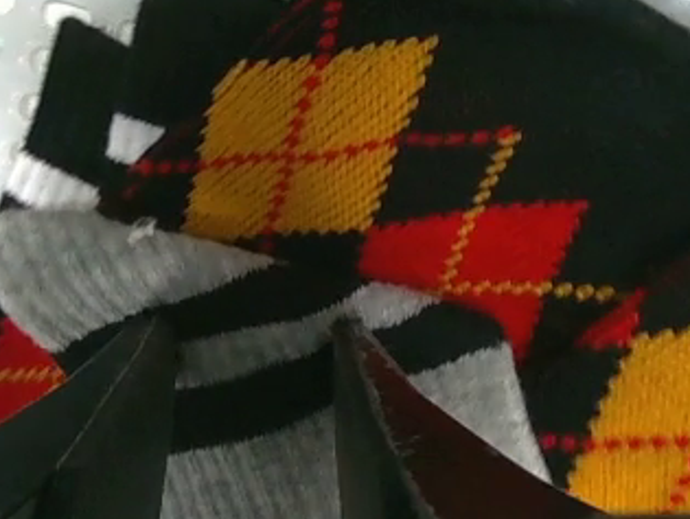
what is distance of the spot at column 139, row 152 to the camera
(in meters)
0.145 m
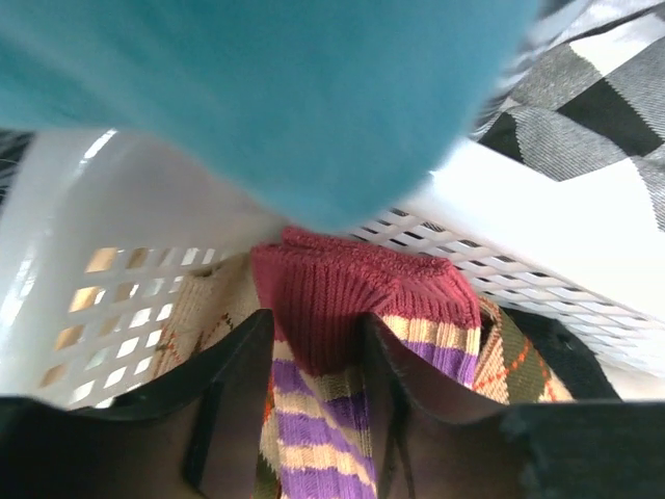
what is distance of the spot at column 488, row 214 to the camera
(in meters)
0.088 m
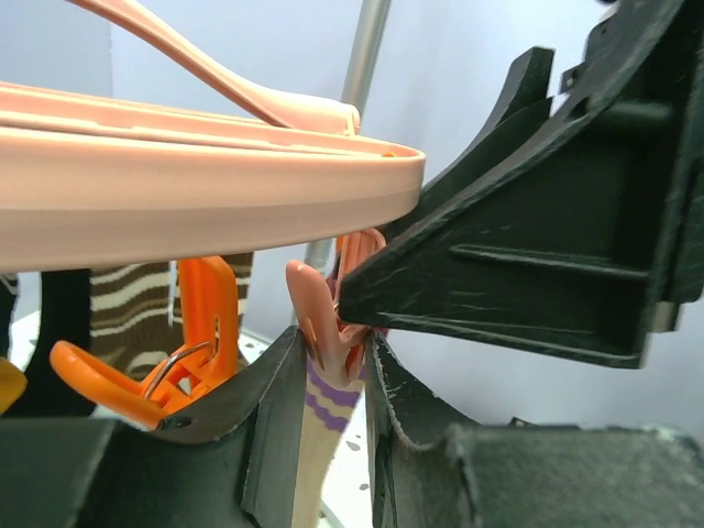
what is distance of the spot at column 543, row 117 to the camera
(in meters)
0.168 m
